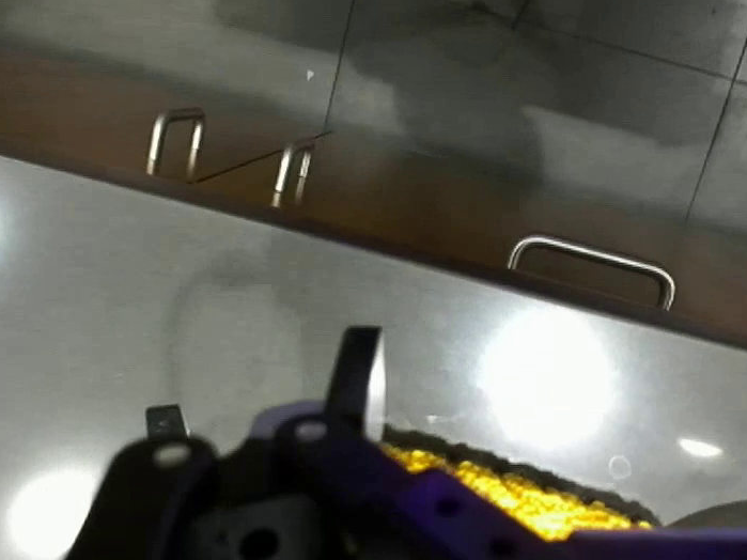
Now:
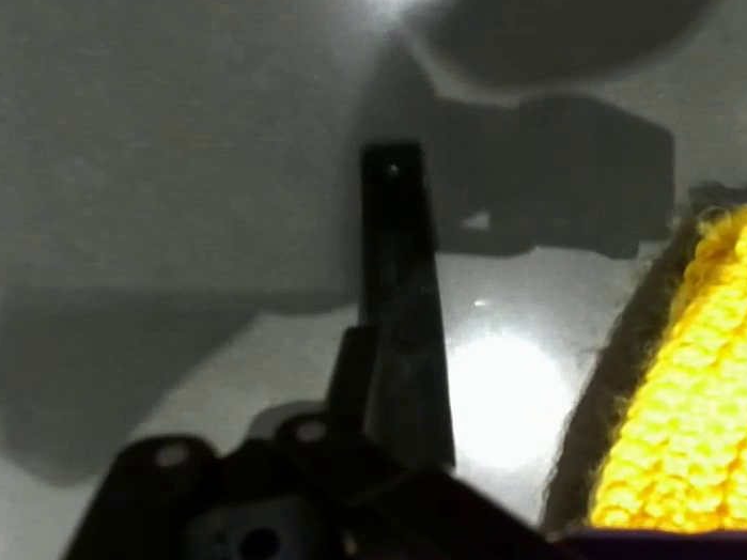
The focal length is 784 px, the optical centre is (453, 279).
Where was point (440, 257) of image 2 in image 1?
hidden
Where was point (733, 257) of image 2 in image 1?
hidden
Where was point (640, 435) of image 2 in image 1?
out of view
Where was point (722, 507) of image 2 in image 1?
out of view
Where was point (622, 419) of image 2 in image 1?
out of view
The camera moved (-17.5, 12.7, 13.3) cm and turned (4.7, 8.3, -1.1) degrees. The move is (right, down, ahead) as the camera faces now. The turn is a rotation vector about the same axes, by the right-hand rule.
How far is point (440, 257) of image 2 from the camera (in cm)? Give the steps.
In image 1: hidden, so can't triangulate
Depth by eye ≈ 21.8 cm
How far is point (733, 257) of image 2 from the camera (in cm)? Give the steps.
In image 1: hidden, so can't triangulate
Depth by eye ≈ 20.8 cm
